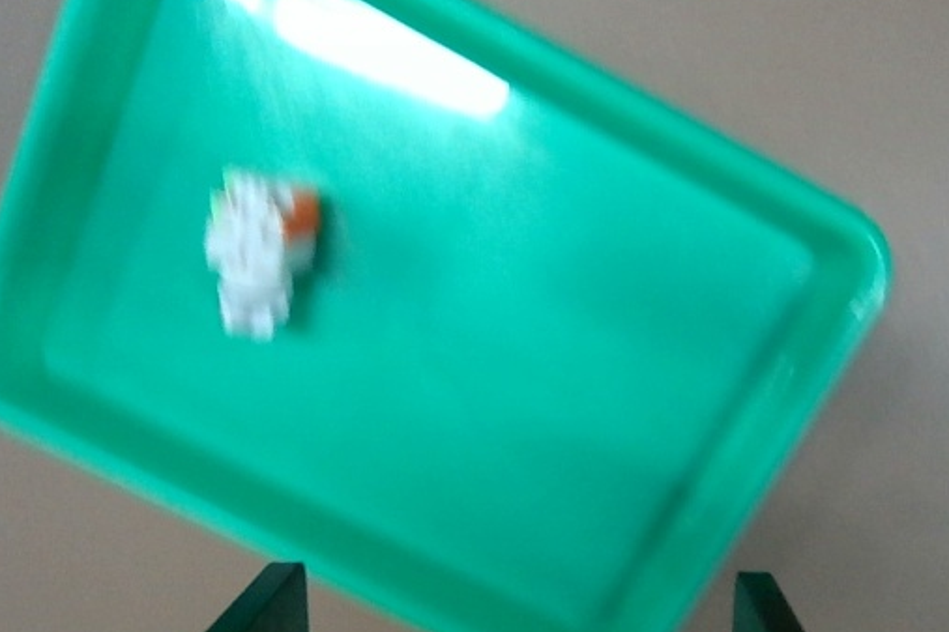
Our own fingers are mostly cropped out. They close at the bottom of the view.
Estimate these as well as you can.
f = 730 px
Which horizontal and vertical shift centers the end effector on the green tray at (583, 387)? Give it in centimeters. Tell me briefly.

1.7 cm right and 2.6 cm up, then it's aligned.

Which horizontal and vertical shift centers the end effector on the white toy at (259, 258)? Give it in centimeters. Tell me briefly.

11.0 cm left and 8.3 cm up, then it's aligned.

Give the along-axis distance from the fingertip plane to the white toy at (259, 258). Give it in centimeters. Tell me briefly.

12.5 cm.

